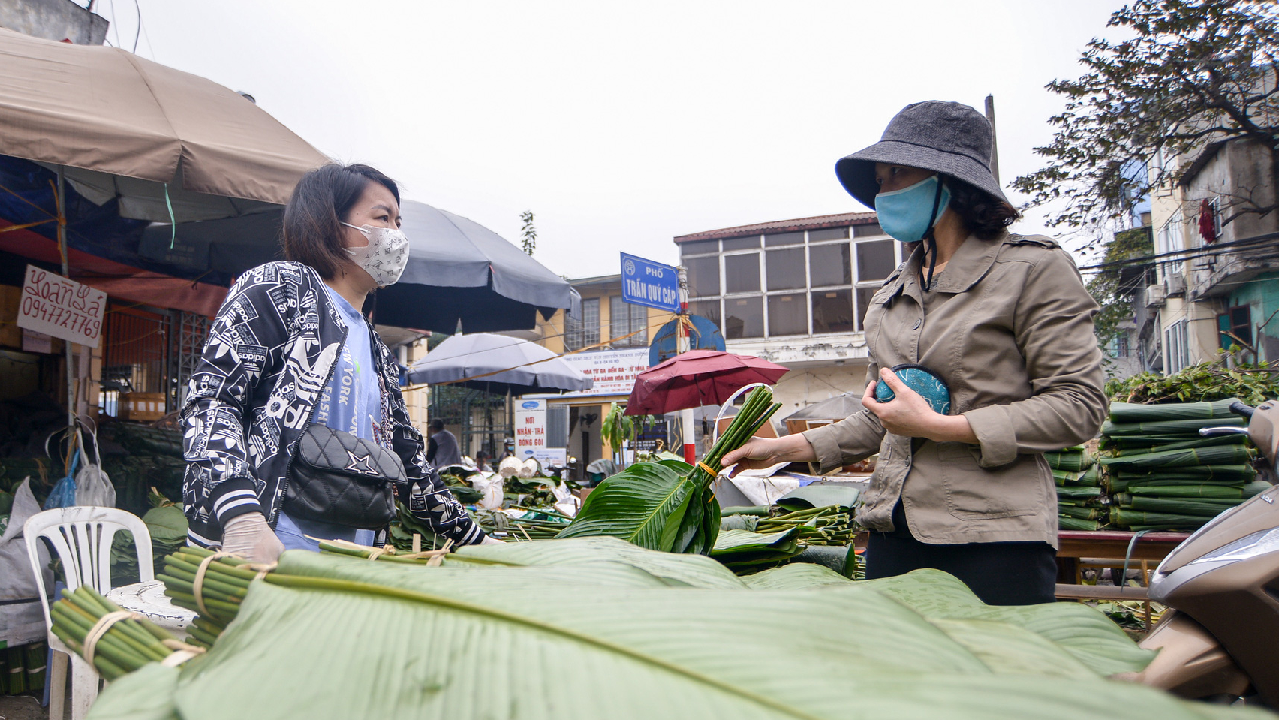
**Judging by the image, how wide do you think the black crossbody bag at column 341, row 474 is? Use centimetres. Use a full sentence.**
Side to side, the width of the black crossbody bag at column 341, row 474 is about 22.6 centimetres.

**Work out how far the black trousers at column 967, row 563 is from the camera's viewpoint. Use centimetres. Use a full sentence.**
The black trousers at column 967, row 563 appears at a camera distance of 152.6 centimetres.

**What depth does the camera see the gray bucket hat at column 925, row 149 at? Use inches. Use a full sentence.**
The gray bucket hat at column 925, row 149 is at a depth of 62.1 inches.

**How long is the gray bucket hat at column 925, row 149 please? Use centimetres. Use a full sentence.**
At its longest, the gray bucket hat at column 925, row 149 measures roughly 30.0 centimetres.

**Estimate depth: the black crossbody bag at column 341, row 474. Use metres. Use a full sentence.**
The black crossbody bag at column 341, row 474 has a depth from the camera of 1.551 metres.

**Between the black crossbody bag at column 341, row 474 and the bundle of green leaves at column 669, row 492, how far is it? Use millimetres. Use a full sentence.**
Measured in 3D, the distance from the bundle of green leaves at column 669, row 492 to the black crossbody bag at column 341, row 474 is 611 millimetres.

